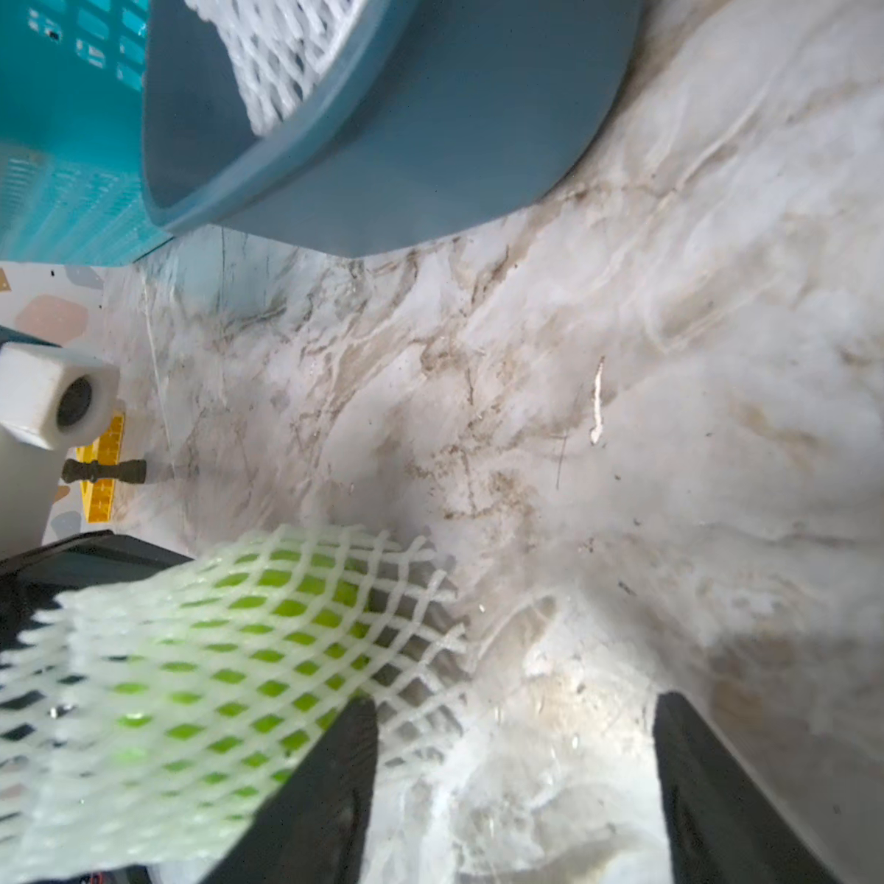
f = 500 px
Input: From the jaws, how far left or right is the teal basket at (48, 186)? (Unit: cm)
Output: 21.8 cm left
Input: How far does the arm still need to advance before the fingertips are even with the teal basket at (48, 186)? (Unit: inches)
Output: about 7.4 in
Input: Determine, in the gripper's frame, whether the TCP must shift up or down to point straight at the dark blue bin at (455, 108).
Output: up
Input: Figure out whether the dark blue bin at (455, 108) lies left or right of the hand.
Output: left
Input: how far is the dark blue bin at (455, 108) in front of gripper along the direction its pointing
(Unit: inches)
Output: about 2.0 in
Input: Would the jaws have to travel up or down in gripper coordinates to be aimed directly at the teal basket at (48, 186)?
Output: up
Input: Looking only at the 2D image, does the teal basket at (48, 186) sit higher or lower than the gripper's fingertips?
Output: higher
